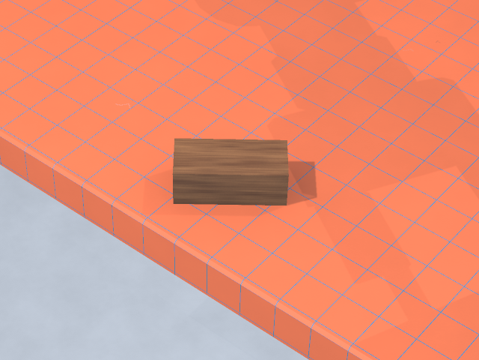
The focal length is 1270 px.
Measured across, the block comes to 4 centimetres.
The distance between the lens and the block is 72 centimetres.
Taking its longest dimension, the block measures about 7 centimetres.
